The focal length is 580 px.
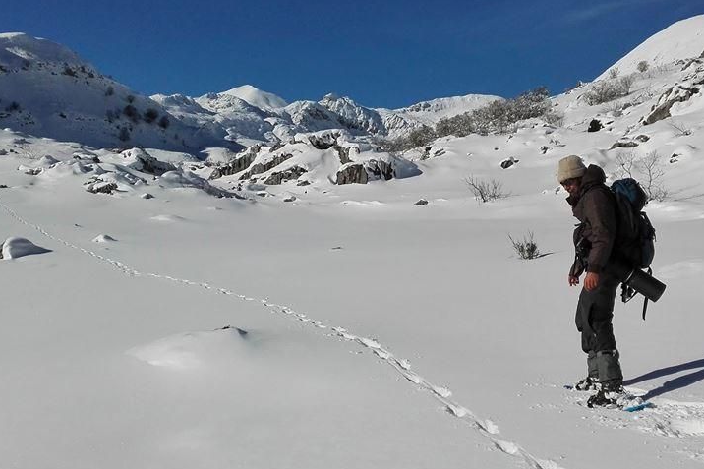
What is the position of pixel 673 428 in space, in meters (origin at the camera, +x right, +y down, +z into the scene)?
(1.56, 0.94, 2.83)

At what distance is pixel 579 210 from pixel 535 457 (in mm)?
1570

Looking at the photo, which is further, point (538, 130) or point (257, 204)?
point (538, 130)

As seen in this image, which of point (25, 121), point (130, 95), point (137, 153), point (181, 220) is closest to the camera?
point (181, 220)

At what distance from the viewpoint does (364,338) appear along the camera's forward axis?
5.00 meters

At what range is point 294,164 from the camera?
30.3 m

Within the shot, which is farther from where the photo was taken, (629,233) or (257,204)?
(257,204)

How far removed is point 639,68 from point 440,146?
92.2ft

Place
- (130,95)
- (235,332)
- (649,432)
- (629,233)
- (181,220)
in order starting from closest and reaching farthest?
(649,432)
(629,233)
(235,332)
(181,220)
(130,95)

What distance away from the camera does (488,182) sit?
2313 cm

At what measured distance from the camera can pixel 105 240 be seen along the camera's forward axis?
11.8 metres

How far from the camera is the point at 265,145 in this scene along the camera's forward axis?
1446 inches

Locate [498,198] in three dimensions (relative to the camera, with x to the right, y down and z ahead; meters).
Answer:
(5.00, -1.25, 19.66)

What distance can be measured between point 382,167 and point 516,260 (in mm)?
18180

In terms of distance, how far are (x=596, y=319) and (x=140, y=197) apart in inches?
676

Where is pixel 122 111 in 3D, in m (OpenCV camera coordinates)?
(-19.22, -10.31, 48.36)

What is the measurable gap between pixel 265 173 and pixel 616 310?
1067 inches

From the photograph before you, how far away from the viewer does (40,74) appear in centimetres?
4753

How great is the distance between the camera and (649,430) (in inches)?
111

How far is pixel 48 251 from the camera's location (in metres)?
10.1

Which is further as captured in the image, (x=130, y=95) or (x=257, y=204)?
(x=130, y=95)

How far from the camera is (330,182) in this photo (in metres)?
27.9

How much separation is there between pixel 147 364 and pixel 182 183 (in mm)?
18393
